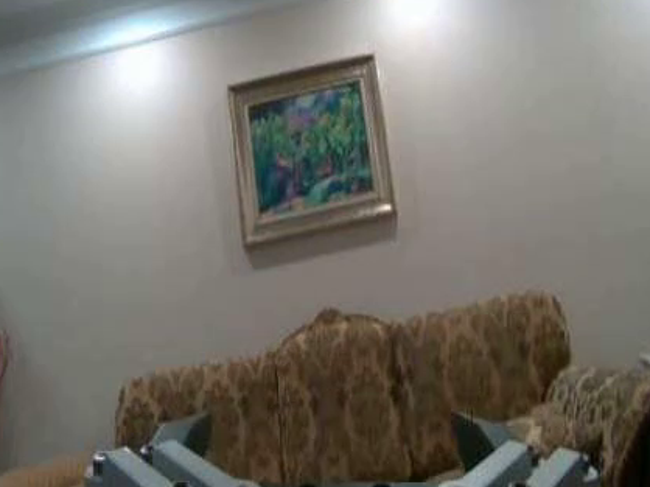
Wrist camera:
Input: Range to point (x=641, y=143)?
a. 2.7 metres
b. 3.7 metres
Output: a
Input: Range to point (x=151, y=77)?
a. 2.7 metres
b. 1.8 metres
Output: a
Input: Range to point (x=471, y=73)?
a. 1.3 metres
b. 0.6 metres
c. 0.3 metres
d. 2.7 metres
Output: d
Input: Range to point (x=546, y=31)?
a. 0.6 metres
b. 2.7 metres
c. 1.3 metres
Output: b
